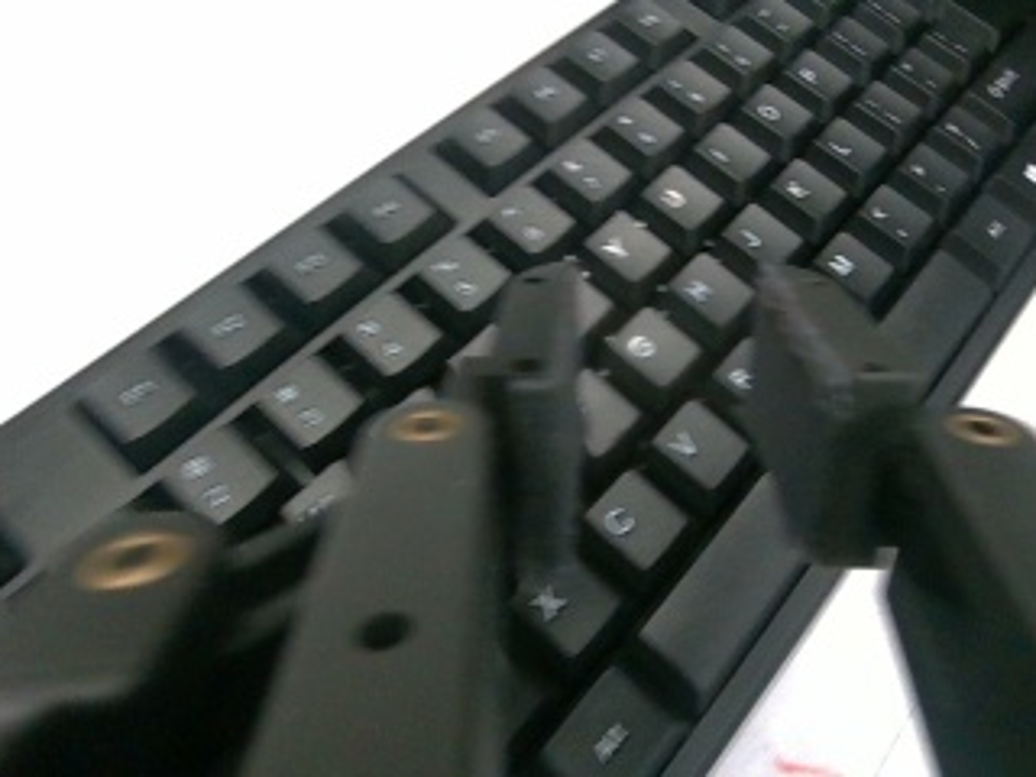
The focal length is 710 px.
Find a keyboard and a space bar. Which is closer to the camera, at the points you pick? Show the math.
Keyboard: at (872, 140), depth: about 16.9 cm
Space bar: at (700, 629), depth: about 11.8 cm
Comparison: 11.8 < 16.9
Answer: space bar
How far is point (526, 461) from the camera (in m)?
0.08
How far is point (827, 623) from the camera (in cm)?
13.9
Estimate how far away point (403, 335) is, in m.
0.13
